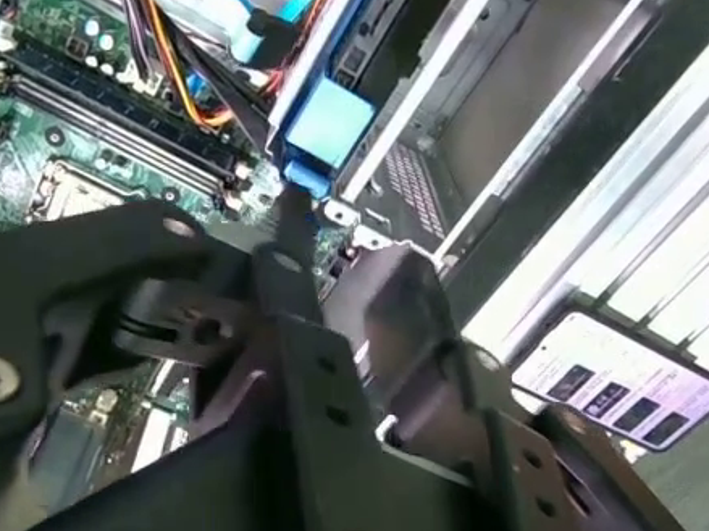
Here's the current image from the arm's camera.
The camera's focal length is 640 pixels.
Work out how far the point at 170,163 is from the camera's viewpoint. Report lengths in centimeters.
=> 37.2 centimeters.
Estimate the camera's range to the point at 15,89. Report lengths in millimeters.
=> 347 millimeters.
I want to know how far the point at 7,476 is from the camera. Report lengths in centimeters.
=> 6.4 centimeters.
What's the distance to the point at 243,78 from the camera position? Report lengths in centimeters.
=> 31.4 centimeters.
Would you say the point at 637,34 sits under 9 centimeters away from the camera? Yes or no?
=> No.
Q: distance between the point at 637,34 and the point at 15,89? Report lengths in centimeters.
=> 31.1 centimeters.
